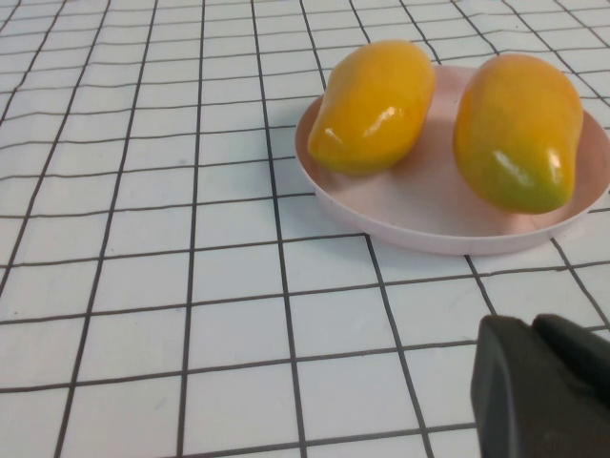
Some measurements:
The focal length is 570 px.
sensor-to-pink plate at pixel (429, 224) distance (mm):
318
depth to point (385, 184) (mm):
345
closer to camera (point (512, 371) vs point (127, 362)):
point (512, 371)
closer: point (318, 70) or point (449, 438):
point (449, 438)
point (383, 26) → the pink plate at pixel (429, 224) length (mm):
268
